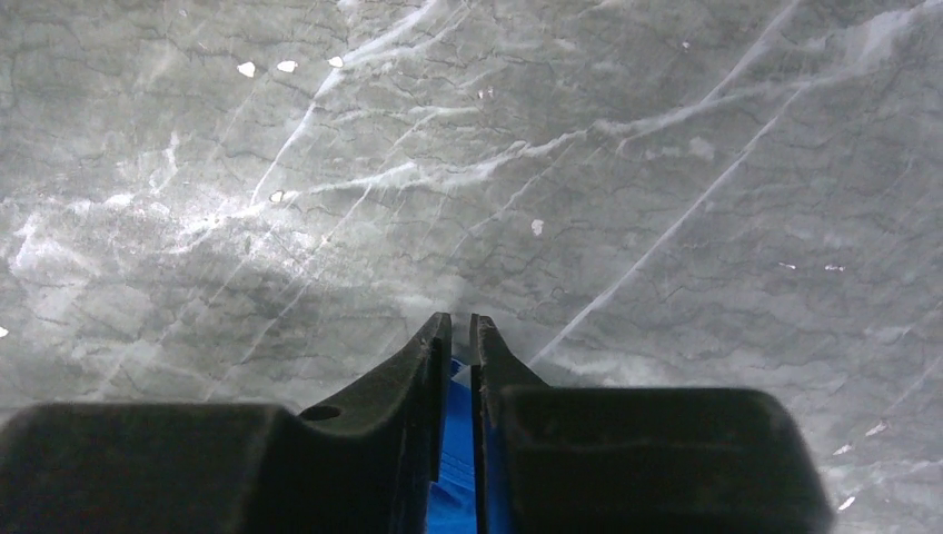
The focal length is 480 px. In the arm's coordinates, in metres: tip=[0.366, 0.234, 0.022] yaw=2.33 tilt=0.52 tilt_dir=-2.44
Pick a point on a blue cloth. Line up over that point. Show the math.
Blue cloth: pixel (449, 495)
Where the gripper would land: (462, 308)
Offset right in the picture: about -0.006 m
Offset up in the picture: about -0.066 m
Picture right, in the arm's axes = (cos(yaw), sin(yaw)) = (cos(2.33), sin(2.33)) = (-0.688, 0.725)
Picture up, in the arm's axes = (-sin(yaw), cos(yaw)) = (-0.725, -0.688)
Move = offset right * picture right + offset up * picture up = -0.006 * (-0.688, 0.725) + (-0.066) * (-0.725, -0.688) = (0.052, 0.041) m
Target = tip + move = (0.366, 0.234) + (0.052, 0.041) = (0.418, 0.275) m
Length of the move = sqrt(0.052^2 + 0.041^2) = 0.066 m
Lined up to begin with (within 0.02 m)? 0.066 >= 0.02, so no
